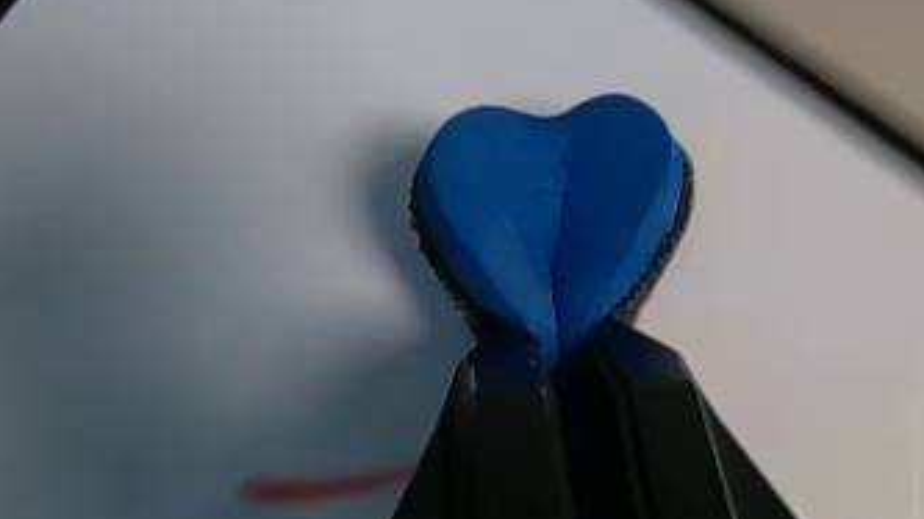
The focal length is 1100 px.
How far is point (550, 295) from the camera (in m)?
0.137
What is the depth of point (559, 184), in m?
0.151
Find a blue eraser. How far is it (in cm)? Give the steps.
Pixel: (542, 201)
Edge pixels: (444, 281), (667, 125)
Apparent size = √((667 - 444)² + (281 - 125)²) = 272 px
Physical size ≈ 3.9 cm
Distance from the camera = focal length × physical size / apparent size = 1100 × 3.9 / 272 = 15.8 cm
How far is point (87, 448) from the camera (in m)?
0.179
